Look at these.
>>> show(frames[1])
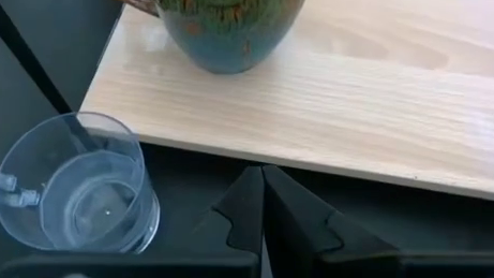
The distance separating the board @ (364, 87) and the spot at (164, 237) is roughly 17.9 cm.
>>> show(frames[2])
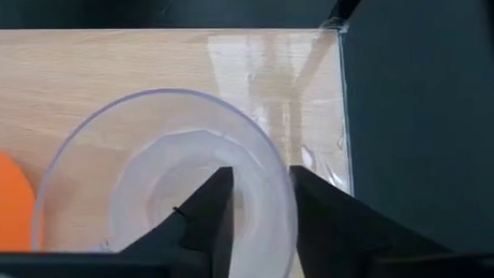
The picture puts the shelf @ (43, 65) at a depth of 18.4 cm.
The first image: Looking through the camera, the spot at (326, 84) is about 25.7 cm away.
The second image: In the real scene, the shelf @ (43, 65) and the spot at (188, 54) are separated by 8.1 cm, point to point.
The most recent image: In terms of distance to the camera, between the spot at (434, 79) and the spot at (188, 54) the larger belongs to the spot at (434, 79).
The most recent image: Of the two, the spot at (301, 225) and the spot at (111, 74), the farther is the spot at (111, 74).
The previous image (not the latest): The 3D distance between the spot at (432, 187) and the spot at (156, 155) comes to 19.3 cm.
